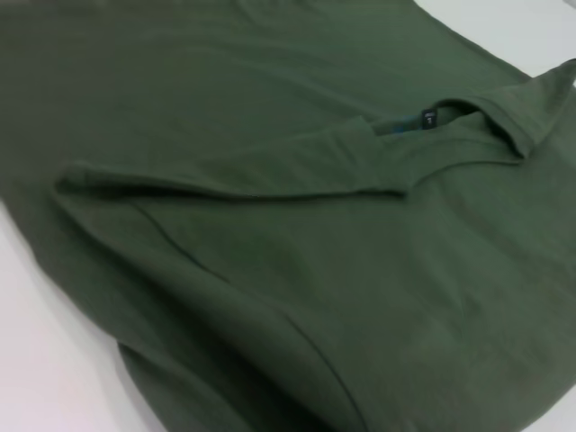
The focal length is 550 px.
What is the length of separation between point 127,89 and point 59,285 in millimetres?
158

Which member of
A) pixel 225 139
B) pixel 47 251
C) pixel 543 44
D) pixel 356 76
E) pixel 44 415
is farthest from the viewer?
pixel 543 44

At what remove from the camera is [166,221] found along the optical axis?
26.9cm

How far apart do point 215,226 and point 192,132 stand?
8.2cm

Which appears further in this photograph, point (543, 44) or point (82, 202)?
point (543, 44)

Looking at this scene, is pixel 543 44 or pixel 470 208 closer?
pixel 470 208

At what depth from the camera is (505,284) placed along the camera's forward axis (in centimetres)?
30.7

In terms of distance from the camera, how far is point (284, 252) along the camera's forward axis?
272mm

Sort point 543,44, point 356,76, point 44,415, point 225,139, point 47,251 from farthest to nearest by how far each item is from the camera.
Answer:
point 543,44, point 356,76, point 225,139, point 47,251, point 44,415

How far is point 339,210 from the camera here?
31.0cm

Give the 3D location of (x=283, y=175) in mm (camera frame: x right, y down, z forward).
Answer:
(1, -25, 318)

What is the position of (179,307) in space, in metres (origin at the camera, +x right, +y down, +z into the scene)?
(-0.043, 0.038, 0.234)

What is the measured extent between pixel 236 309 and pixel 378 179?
15.1cm

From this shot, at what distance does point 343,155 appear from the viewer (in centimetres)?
35.2

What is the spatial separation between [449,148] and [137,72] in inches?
8.84

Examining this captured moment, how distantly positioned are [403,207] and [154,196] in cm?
14.8

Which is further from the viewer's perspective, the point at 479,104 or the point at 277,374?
the point at 479,104

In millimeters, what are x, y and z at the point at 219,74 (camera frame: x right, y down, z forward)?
(-44, -103, 390)

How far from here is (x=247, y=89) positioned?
1.268ft

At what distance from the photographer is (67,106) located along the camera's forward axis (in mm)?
314

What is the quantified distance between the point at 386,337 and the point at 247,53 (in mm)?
261

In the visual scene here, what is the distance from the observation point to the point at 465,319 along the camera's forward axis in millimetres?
276

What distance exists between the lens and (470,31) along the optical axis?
613mm
